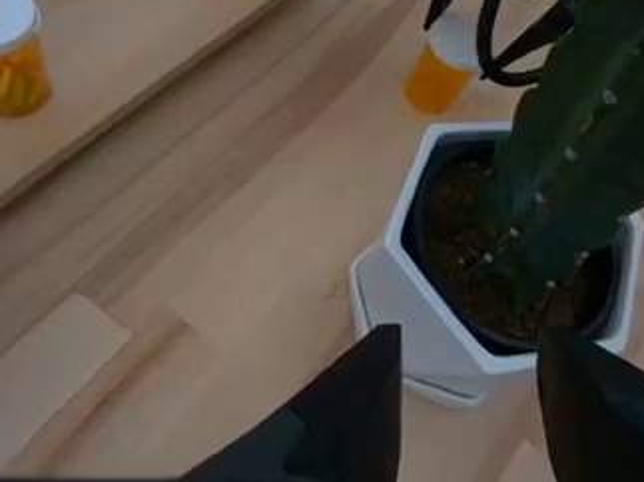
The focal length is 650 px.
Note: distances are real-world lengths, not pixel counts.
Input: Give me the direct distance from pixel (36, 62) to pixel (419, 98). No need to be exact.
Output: 0.26m
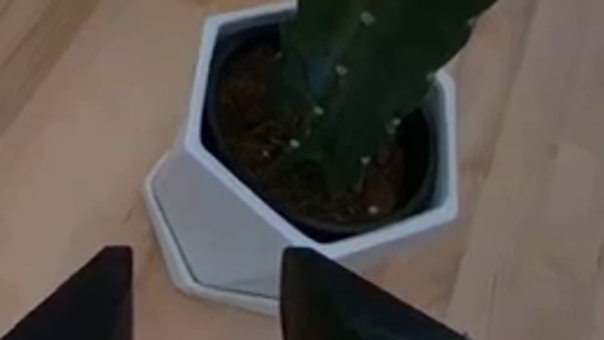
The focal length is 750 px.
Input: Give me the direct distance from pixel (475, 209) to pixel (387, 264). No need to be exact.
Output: 0.09m
